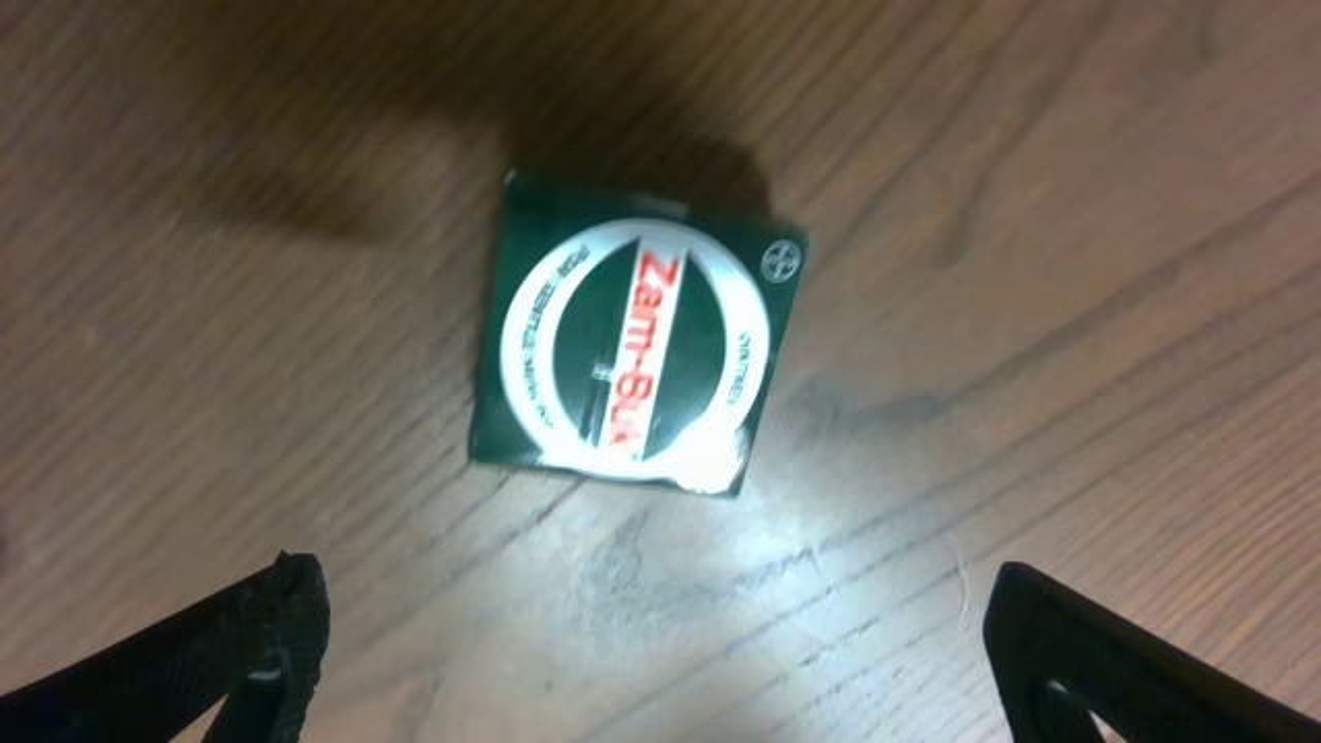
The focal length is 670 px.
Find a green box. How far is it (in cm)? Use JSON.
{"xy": [645, 289], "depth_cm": 13.6}
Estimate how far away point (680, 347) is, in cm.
14.1
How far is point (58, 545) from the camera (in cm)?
16.2
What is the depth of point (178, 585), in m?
0.17
